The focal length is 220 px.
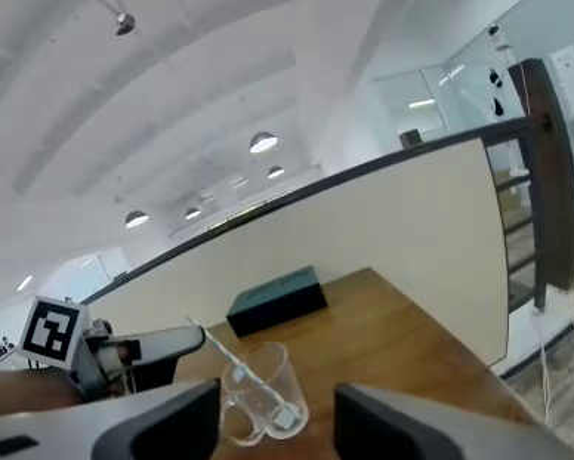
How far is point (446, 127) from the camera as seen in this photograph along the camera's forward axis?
3.217 m

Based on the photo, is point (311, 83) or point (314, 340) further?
point (311, 83)

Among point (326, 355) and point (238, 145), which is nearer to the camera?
point (326, 355)

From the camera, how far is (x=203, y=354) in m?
0.484

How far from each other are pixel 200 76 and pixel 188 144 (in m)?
1.708

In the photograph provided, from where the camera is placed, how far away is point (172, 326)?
2.176 ft

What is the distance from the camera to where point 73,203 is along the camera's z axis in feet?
11.711

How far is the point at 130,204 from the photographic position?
195.83 inches

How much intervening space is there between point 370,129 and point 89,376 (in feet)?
12.346

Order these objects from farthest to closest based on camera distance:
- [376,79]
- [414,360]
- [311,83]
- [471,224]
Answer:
[311,83]
[376,79]
[471,224]
[414,360]

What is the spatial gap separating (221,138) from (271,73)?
188.1 cm

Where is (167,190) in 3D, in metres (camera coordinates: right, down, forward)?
(-3.068, -1.121, 5.430)

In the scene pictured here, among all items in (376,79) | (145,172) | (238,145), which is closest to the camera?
(376,79)

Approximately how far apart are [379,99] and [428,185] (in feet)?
10.791

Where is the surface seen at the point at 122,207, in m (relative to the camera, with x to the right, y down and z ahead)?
(-4.067, -0.692, 4.820)

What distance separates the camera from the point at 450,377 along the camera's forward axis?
190 millimetres

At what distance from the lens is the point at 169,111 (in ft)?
11.581

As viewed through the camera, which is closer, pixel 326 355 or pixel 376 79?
pixel 326 355

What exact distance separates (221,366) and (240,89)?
183.94 inches

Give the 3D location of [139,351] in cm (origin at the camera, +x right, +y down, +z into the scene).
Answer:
(-14.5, 11.4, 17.1)

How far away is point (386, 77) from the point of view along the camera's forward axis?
3.243 metres

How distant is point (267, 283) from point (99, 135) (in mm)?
4222

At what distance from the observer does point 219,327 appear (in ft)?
2.017
